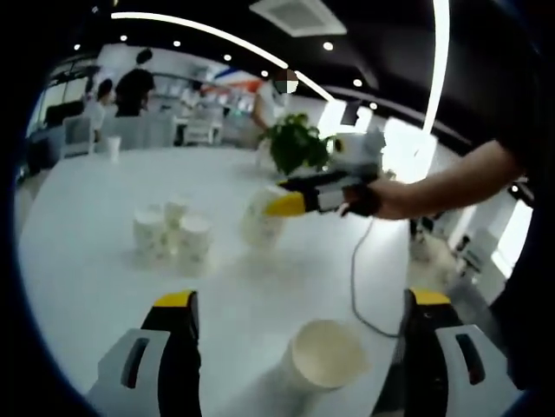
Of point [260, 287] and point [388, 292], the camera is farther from point [388, 292].
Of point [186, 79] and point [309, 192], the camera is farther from point [186, 79].
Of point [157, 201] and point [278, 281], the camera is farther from point [157, 201].
